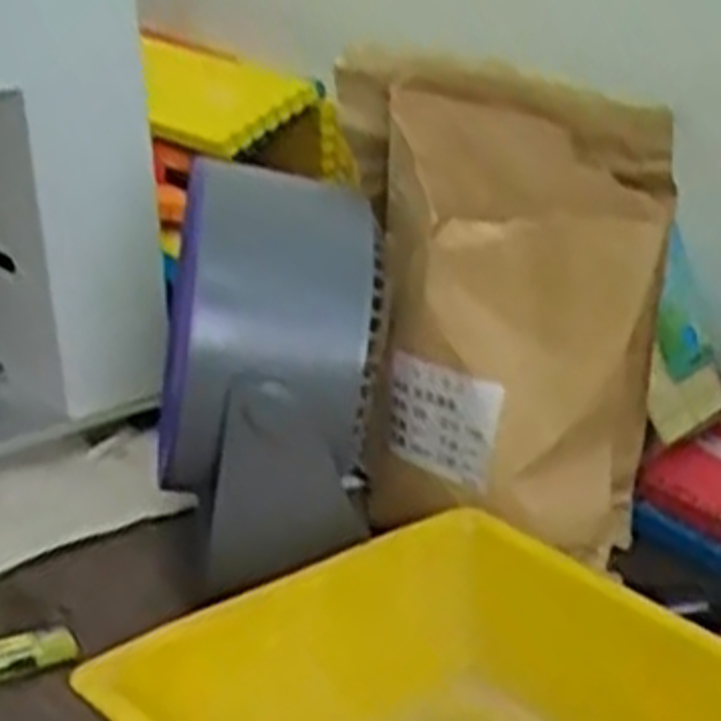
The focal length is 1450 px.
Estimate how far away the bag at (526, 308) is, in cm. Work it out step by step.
Edges: (503, 64), (503, 521)
True size ≈ 20.3 cm
Size in pixels = 521 − 64 = 457 px
Depth = focal length × true size ÷ size in pixels = 1450 × 20.3 ÷ 457 = 64.4 cm
